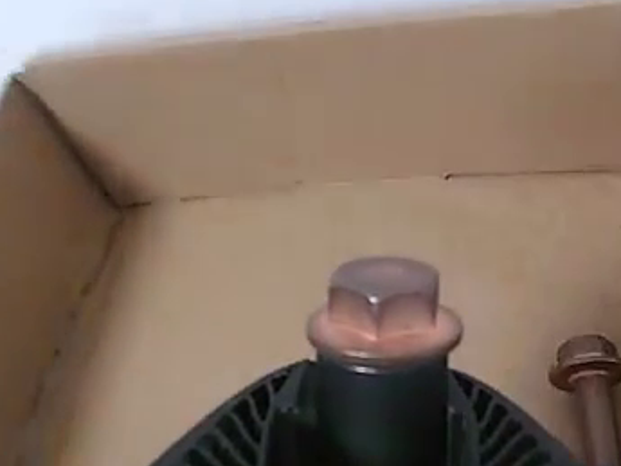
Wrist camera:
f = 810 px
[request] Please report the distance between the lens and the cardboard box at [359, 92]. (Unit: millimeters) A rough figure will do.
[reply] 251 mm.
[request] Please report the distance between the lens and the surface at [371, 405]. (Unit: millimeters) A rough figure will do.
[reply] 110 mm.
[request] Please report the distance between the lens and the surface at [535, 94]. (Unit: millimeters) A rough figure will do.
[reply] 243 mm.
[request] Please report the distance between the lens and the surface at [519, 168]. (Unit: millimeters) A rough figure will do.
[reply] 266 mm.
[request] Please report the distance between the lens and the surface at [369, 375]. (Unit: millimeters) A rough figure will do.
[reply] 108 mm.
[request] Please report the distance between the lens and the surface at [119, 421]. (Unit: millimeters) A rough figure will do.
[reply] 252 mm.
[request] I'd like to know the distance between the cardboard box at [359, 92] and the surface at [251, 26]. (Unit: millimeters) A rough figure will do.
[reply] 50 mm.
